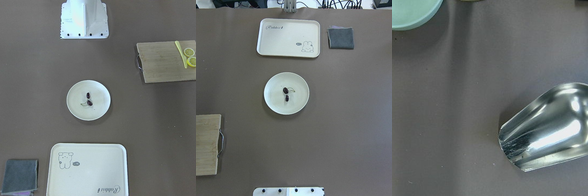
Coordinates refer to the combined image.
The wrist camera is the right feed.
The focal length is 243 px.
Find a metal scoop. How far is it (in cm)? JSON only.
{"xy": [556, 126], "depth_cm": 32.9}
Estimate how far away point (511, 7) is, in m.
0.36
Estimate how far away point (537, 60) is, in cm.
35.6
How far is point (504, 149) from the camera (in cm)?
34.4
